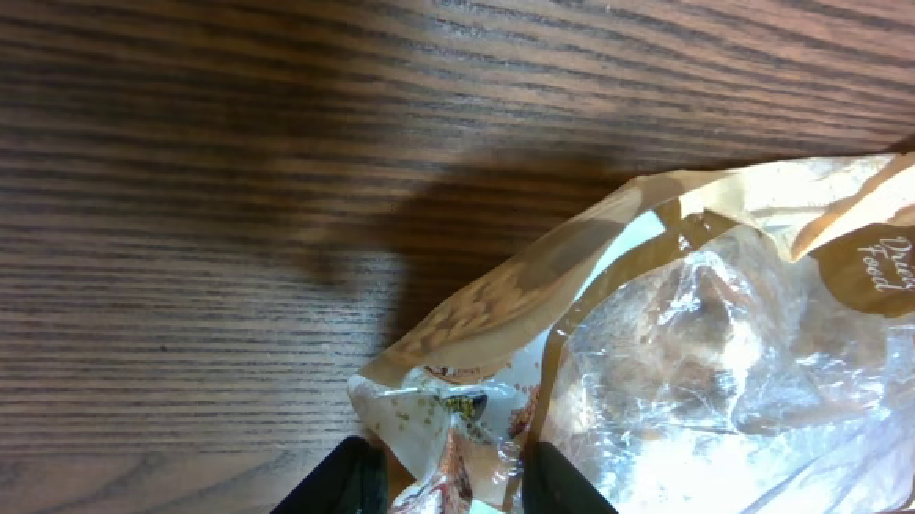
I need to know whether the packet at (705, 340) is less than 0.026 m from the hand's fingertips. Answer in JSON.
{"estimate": false}
